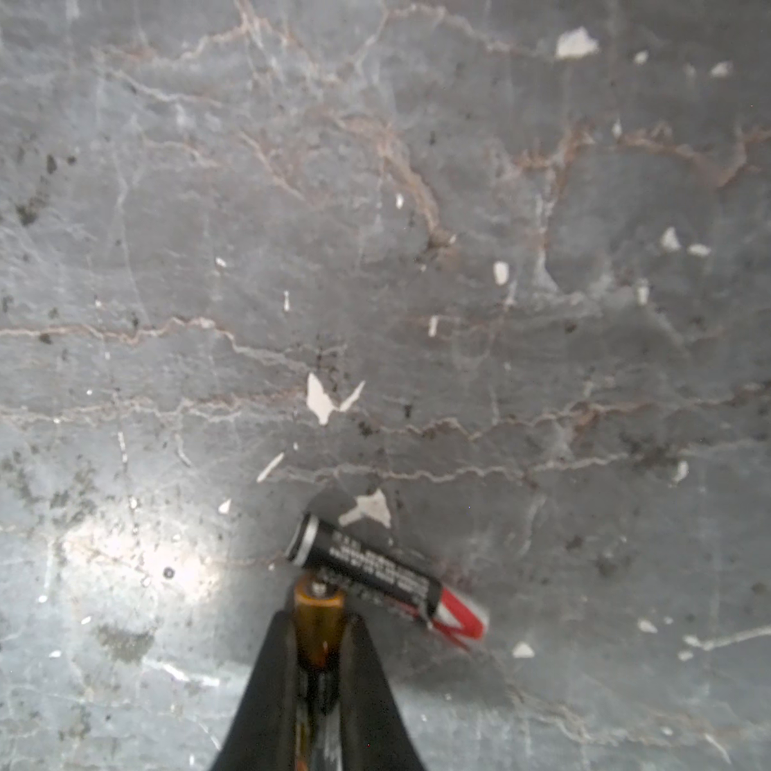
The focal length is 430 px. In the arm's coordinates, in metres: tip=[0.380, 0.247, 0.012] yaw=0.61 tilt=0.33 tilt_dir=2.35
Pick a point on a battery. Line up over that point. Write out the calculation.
Battery: at (318, 609)
Going straight down, the gripper lands at: (318, 624)
Error right in the picture ~ 0.000 m
Error up in the picture ~ 0.009 m
Picture right, in the arm's axes = (cos(yaw), sin(yaw)) = (cos(0.61), sin(0.61)) = (0.820, 0.573)
Picture up, in the arm's axes = (-sin(yaw), cos(yaw)) = (-0.573, 0.820)
Move = error right * picture right + error up * picture up = 0.000 * (0.820, 0.573) + 0.009 * (-0.573, 0.820) = (-0.005, 0.007) m
New position = tip + move = (0.380, 0.247) + (-0.005, 0.007) = (0.375, 0.254) m
Length of the move = sqrt((-0.005)**2 + 0.007**2) = 0.009 m
Lined up before the move (within 0.02 m)? 0.009 < 0.02, so yes
